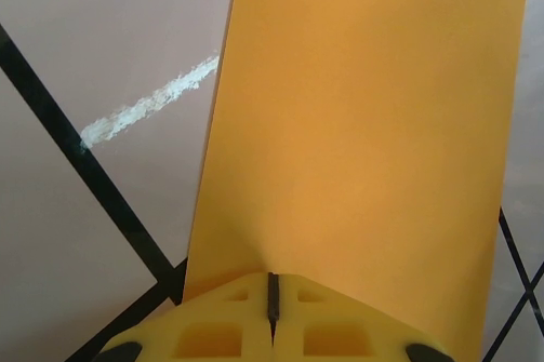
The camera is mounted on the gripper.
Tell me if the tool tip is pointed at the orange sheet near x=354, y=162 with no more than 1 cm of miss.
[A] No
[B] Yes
A
